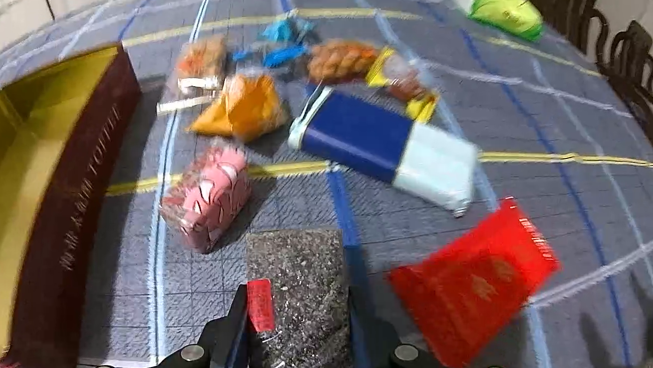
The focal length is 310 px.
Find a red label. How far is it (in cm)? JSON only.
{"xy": [261, 305], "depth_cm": 10.2}
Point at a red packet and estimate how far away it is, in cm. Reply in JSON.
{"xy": [472, 281], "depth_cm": 13.7}
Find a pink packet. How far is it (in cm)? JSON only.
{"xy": [208, 194], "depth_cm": 13.6}
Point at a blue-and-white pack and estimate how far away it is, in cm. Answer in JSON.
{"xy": [383, 146], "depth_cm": 17.3}
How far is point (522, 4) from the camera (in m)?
0.306
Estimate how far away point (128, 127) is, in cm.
20.1
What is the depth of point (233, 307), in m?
0.101
